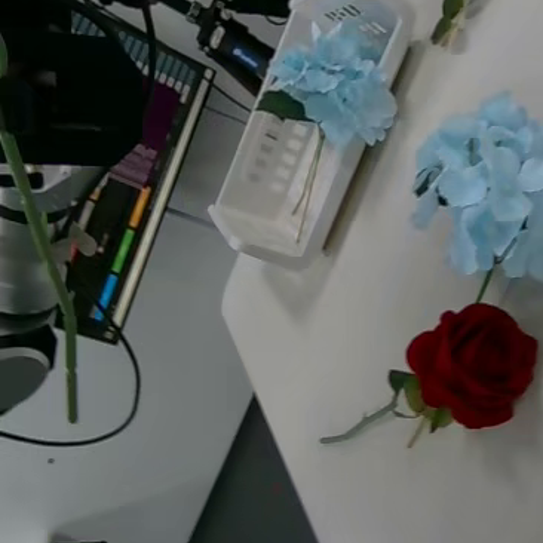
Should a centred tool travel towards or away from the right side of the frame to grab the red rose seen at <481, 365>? towards
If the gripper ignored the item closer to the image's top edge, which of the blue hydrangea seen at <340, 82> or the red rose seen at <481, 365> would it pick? the red rose
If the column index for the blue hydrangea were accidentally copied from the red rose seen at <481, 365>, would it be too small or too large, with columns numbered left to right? too large
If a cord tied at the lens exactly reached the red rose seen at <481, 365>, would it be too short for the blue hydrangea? yes
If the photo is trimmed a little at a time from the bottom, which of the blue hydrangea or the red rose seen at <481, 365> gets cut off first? the red rose
